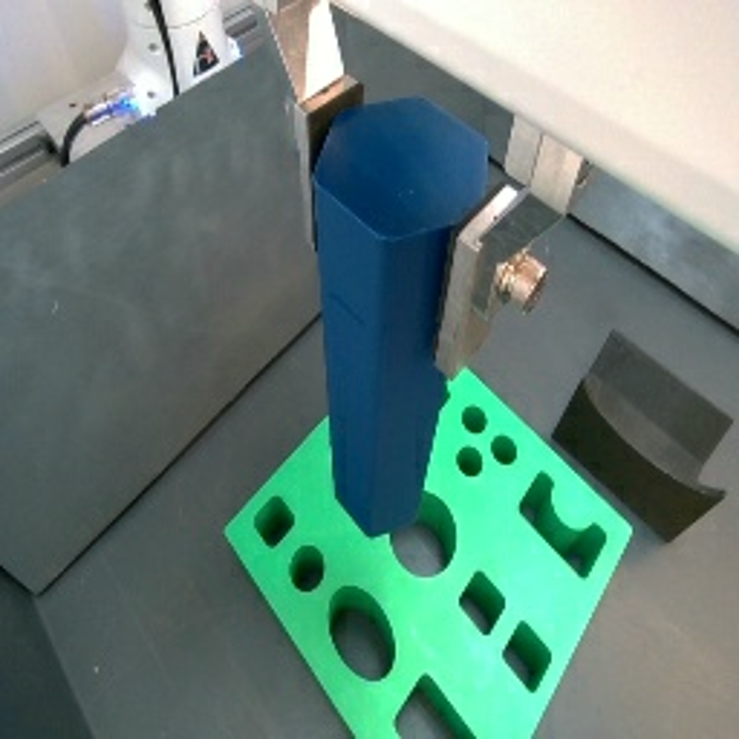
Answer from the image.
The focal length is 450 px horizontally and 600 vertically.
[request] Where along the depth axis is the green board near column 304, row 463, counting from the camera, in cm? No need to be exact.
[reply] ~38 cm
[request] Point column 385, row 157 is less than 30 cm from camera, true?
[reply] yes
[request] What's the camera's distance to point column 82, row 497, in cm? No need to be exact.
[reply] ~38 cm
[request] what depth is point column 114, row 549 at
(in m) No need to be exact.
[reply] ~0.40 m
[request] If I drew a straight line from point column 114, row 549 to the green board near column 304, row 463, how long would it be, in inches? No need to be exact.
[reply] ~7 in
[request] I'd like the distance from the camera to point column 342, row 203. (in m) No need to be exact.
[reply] ~0.13 m
